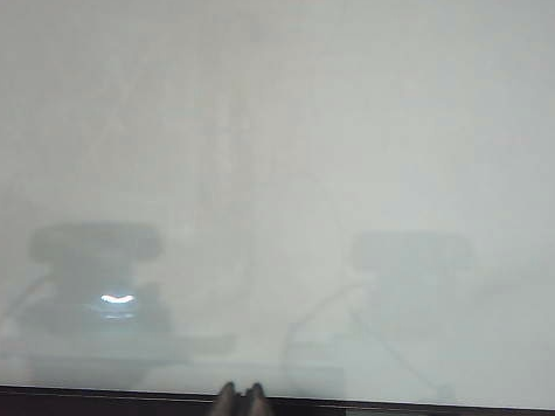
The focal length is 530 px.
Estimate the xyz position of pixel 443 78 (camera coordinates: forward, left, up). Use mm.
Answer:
(314, -99, 77)

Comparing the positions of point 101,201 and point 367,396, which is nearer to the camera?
point 101,201

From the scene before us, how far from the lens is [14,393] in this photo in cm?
48.1

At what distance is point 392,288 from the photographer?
1.396 ft

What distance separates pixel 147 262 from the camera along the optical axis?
396 mm

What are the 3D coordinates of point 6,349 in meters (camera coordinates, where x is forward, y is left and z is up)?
(0.450, 0.223, -0.117)

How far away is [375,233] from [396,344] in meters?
0.14

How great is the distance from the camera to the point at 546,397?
54.4 centimetres

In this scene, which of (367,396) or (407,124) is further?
(367,396)

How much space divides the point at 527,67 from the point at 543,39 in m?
0.02

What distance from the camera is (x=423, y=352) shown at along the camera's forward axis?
48.2 cm

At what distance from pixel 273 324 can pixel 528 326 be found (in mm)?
226

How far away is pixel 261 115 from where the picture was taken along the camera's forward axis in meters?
0.32

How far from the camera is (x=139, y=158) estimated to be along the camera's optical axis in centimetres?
34.0

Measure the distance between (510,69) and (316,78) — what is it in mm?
116

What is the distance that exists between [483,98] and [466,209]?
3.50 inches

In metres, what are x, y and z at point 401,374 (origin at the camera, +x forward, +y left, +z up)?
(0.502, -0.117, -0.157)

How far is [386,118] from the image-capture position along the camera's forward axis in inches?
12.97

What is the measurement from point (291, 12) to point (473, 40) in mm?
106

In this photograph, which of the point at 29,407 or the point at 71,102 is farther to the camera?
the point at 29,407

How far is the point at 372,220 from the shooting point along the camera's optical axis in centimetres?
38.1
